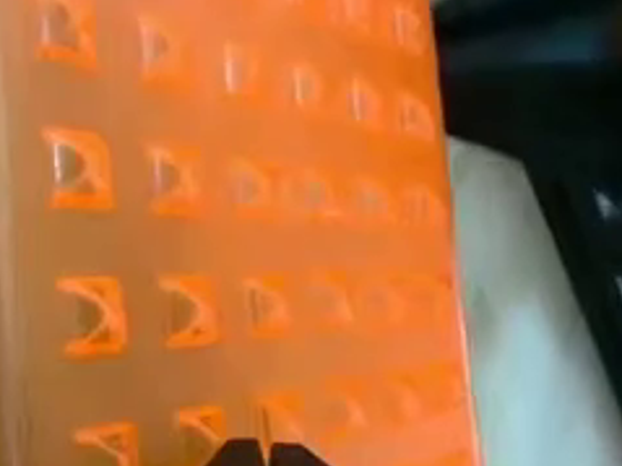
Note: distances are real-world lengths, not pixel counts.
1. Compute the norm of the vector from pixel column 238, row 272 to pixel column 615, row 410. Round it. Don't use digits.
Thirty-six centimetres.
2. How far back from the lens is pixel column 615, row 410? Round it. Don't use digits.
Forty-five centimetres.
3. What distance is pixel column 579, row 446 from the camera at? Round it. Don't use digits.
Thirty-nine centimetres.
